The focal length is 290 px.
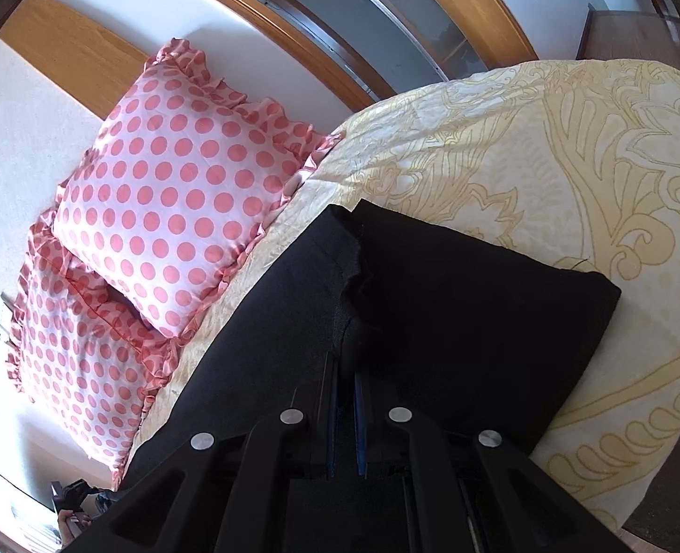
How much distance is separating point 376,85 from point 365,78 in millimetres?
107

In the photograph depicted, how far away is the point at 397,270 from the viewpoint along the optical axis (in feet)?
0.45

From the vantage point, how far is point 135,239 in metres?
0.35

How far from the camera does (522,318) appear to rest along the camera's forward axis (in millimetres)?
83

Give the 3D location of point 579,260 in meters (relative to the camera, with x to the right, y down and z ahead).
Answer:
(0.086, -0.007, 0.078)

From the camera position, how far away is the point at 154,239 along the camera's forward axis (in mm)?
356

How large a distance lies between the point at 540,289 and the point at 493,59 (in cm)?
149.9

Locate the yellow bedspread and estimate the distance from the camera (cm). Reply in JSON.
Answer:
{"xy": [558, 169], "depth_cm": 10.1}

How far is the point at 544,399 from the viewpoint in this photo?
0.06 metres

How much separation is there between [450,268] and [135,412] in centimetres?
60.1

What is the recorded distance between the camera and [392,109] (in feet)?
0.98

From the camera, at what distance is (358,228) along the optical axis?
176 millimetres

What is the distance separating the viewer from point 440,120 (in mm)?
207

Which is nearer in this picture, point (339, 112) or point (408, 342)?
point (408, 342)

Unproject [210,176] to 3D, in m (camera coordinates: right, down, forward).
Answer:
(-0.180, -0.139, 0.358)

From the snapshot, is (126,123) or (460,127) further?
(126,123)

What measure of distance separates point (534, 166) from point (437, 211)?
0.200 feet

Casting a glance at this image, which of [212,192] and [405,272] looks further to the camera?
[212,192]
